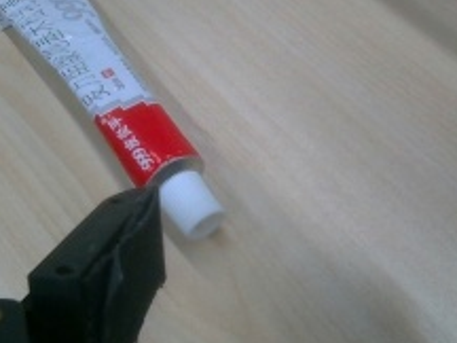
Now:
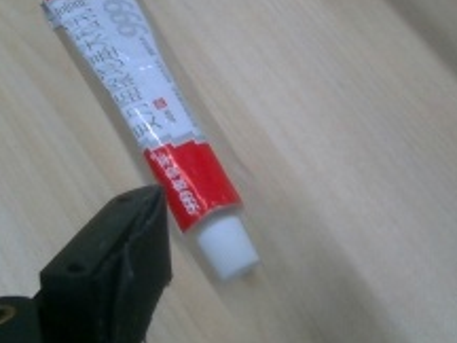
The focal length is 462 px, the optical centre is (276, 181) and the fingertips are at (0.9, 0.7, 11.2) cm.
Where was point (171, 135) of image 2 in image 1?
[120, 99]
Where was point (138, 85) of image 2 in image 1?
[85, 60]
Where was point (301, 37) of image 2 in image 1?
[250, 8]
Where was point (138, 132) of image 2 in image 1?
[87, 101]
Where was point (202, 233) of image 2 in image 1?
[158, 188]
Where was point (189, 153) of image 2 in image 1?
[140, 114]
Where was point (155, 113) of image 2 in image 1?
[103, 81]
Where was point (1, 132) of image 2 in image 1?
out of view
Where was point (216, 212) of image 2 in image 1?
[172, 165]
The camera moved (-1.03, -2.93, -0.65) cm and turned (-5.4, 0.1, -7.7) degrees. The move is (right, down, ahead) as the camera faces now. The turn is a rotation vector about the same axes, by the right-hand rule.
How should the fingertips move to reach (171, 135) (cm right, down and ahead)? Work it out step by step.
Same point in image 1: (120, 99)
Lens distortion: small
With the camera's turn undone = (120, 99) rotated by (5.4, -0.1, 7.7) degrees = (131, 32)
Disparity in y = 32 - 135 = -103 px
Pixels from centre = 32 - 181 = -149 px
Depth = (focal length · move down - pixels from centre · move ahead) / disparity = (462 · (-2.93) - (-149) · (-0.65)) / (-103) = (-1353.66 - 96.85) / (-103) = -1450.51 / (-103) = 14.1 cm
Right of the camera = (x - centre x) · depth / focal length = (171 - 276) · 14.1 / 462 = -3.2 cm
Down from the camera = (y - centre y) · depth / focal length = (135 - 181) · 14.1 / 462 = -1.4 cm
From the fingertips = (right, down, depth) - fingertips = (-3.2, -1.4, 14.1) - (0.9, 0.7, 11.2) = (-4.1, -2.1, 2.9) cm
Between the fingers? no
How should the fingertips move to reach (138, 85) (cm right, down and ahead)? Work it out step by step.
Same point in image 1: (85, 60)
Lens distortion: small
With the camera's turn undone = (85, 60) rotated by (5.4, -0.1, 7.7) degrees = (99, -14)
Disparity in y = -14 - 85 = -99 px
Pixels from centre = -14 - 181 = -195 px
Depth = (focal length · move down - pixels from centre · move ahead) / disparity = (462 · (-2.93) - (-195) · (-0.65)) / (-99) = (-1353.66 - 126.75) / (-99) = -1480.41 / (-99) = 15.0 cm
Right of the camera = (x - centre x) · depth / focal length = (138 - 276) · 15.0 / 462 = -4.5 cm
Down from the camera = (y - centre y) · depth / focal length = (85 - 181) · 15.0 / 462 = -3.1 cm
From the fingertips = (right, down, depth) - fingertips = (-4.5, -3.1, 15.0) - (0.9, 0.7, 11.2) = (-5.4, -3.8, 3.8) cm
Between the fingers? no
